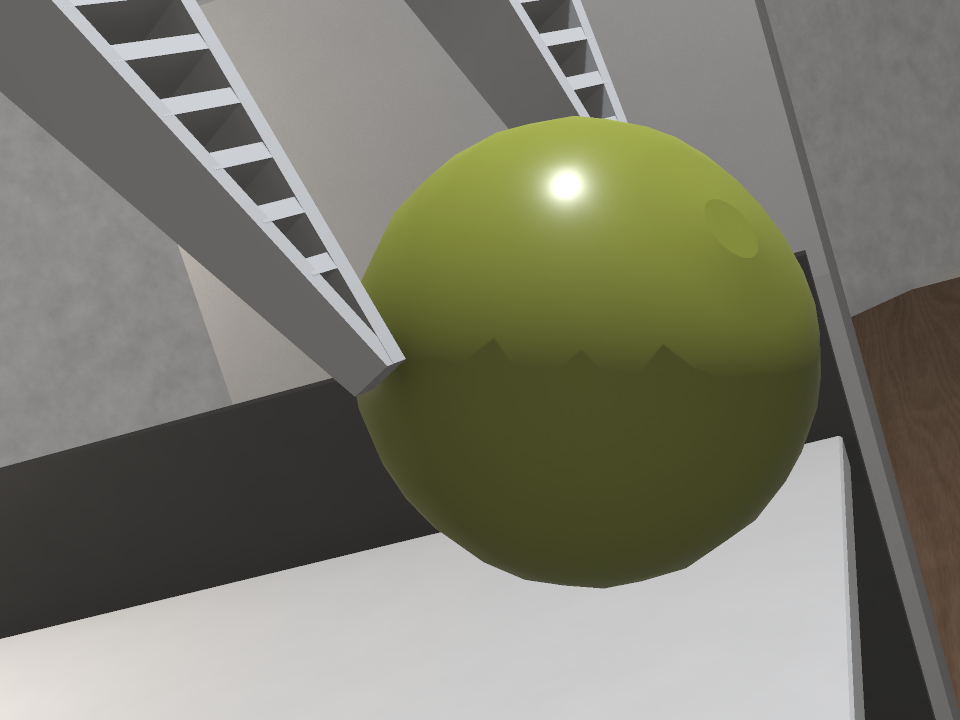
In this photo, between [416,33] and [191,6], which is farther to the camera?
[416,33]

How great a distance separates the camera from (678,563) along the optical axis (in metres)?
0.29

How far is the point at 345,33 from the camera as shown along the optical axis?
140.5 centimetres

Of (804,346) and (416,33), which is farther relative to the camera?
(416,33)

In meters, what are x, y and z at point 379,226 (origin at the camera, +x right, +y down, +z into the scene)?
(-0.084, -0.111, 1.438)

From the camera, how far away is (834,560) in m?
1.07

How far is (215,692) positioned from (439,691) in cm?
20.6

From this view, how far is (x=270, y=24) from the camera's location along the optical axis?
4.641 feet

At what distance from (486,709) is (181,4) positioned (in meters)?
0.78

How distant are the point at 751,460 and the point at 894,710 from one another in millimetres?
1165

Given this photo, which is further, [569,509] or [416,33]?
[416,33]

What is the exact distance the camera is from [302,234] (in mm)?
277

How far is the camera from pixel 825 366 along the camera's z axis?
1320 mm

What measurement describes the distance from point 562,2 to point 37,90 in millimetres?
130

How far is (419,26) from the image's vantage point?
139.2cm

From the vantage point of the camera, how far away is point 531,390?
0.868ft

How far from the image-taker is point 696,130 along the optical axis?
1.37 metres

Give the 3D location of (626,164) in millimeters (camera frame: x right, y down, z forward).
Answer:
(24, -32, 279)

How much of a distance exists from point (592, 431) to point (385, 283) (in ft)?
0.15

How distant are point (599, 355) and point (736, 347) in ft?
0.08

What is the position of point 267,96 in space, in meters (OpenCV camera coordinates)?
(-0.176, -0.218, 1.430)
